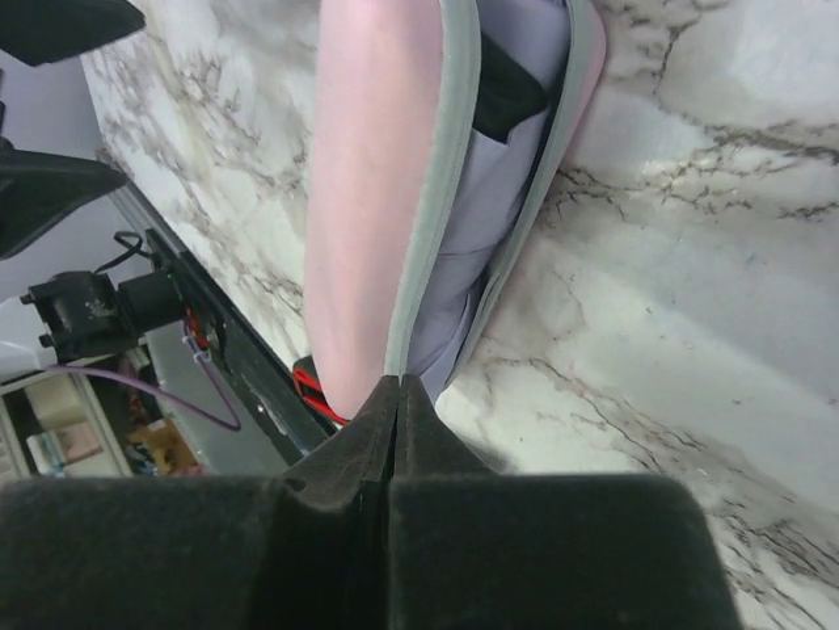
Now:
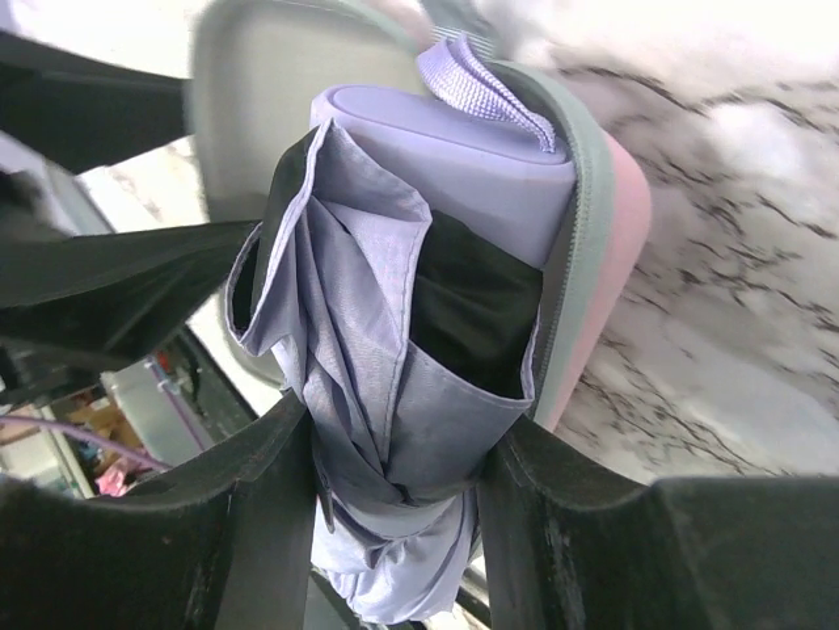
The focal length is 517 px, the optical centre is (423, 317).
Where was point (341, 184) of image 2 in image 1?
out of view
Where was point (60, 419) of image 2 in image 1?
[121, 440]
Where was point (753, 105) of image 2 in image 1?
out of view
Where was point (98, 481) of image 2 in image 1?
hidden
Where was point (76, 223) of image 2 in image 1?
[124, 216]
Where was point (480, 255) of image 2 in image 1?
moved
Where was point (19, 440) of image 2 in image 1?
[83, 458]
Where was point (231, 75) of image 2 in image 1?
out of view
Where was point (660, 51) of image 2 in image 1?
out of view
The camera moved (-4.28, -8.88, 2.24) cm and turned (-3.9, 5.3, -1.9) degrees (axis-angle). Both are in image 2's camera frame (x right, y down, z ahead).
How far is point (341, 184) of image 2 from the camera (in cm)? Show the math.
In image 1: out of view, so can't triangulate
Estimated depth: about 10.0 cm
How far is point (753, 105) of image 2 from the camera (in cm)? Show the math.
In image 1: out of view, so can't triangulate
Estimated depth: about 10.8 cm
